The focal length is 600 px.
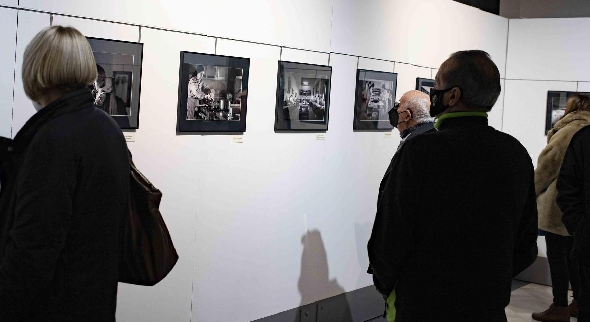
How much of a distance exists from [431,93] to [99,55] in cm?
193

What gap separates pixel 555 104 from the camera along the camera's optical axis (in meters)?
7.43

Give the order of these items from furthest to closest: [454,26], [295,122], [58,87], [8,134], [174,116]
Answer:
[454,26]
[295,122]
[174,116]
[8,134]
[58,87]

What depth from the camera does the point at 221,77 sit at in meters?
4.13

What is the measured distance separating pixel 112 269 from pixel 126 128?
5.43 feet

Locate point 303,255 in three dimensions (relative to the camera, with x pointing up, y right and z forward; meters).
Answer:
(-0.79, 0.07, 5.00)

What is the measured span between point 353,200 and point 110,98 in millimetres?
2690

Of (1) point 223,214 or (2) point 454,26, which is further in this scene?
(2) point 454,26

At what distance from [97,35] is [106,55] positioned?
118mm

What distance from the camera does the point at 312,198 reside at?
5.03 metres

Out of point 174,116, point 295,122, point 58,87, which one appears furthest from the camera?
point 295,122

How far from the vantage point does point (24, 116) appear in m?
3.20

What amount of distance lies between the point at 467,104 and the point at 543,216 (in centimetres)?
391

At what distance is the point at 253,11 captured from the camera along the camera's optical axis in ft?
14.2

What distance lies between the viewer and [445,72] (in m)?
2.55

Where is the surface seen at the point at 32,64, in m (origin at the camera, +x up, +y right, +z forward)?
(0.33, -0.89, 2.00)

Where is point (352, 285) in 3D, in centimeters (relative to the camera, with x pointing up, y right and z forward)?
(-117, 54, 560)

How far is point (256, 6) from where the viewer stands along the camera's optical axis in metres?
4.34

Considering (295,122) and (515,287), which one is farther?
(515,287)

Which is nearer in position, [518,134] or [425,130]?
[425,130]

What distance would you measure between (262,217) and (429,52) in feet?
9.26

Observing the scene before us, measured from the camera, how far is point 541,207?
6.00 metres

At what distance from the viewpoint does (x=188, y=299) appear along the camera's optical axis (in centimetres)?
412
